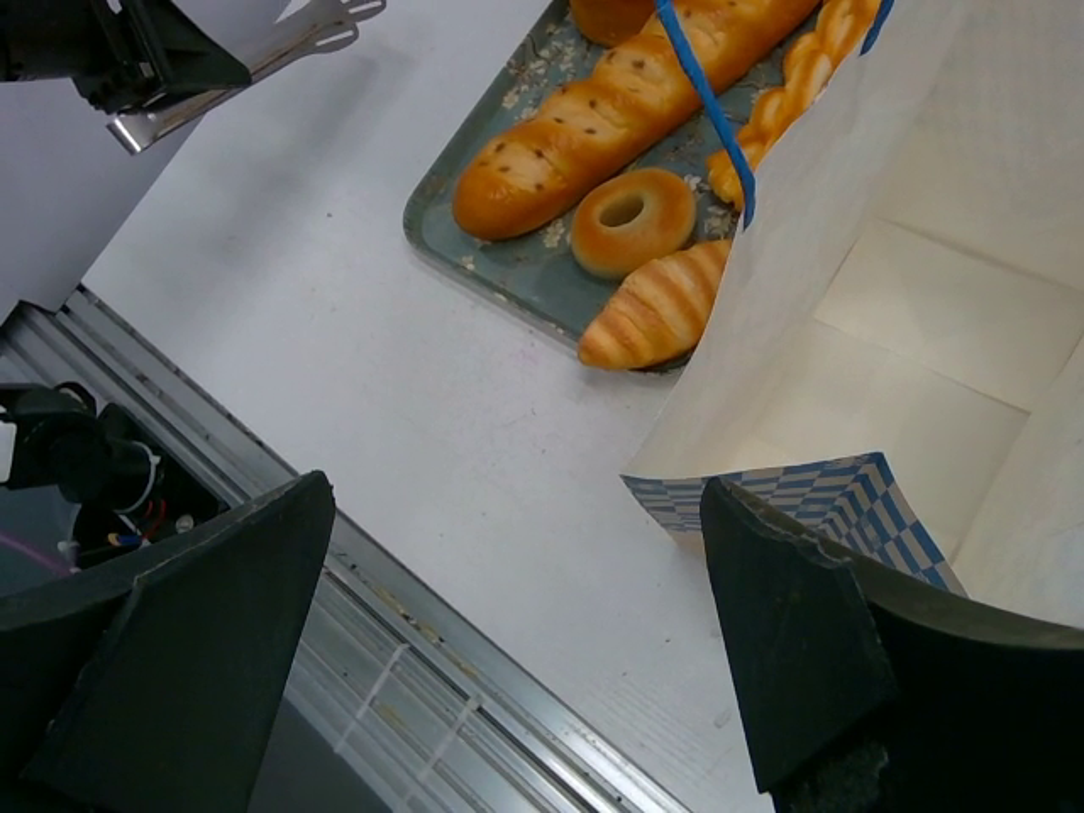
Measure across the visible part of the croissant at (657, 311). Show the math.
Physical size ~ 6.7 cm
Opposite edges: (642, 266), (674, 357)
Apparent size = sqrt((674 - 642)**2 + (357 - 266)**2) = 96 px
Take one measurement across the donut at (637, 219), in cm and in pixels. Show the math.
Physical size ~ 9.6 cm
Opposite edges: (573, 250), (690, 192)
Apparent size = sqrt((690 - 573)**2 + (250 - 192)**2) = 131 px
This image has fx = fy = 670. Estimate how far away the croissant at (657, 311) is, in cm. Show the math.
Depth = focal length * physical size / apparent size = 670 * 6.7 / 96 = 46.8 cm
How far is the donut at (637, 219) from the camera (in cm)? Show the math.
Depth = focal length * physical size / apparent size = 670 * 9.6 / 131 = 49.1 cm
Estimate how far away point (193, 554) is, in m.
0.09
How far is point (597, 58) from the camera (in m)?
0.59
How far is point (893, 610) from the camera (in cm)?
7.5
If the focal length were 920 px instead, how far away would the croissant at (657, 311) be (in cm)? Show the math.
Depth = focal length * physical size / apparent size = 920 * 6.7 / 96 = 64.2 cm
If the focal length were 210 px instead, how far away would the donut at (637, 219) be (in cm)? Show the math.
Depth = focal length * physical size / apparent size = 210 * 9.6 / 131 = 15.4 cm
